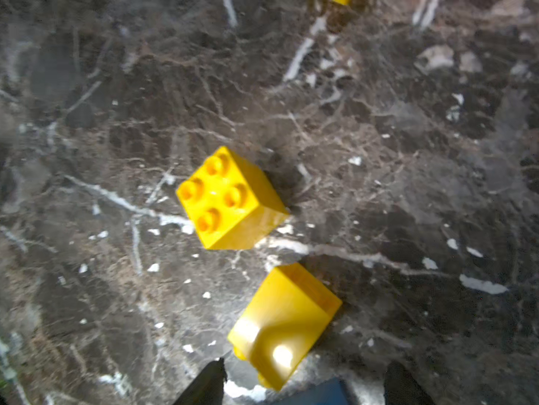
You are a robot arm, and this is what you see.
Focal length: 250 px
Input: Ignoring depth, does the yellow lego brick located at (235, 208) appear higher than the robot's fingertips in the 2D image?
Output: Yes
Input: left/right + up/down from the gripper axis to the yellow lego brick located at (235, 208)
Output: Left: 2.9 cm, up: 4.7 cm
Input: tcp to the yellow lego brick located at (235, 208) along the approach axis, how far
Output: 3.5 cm
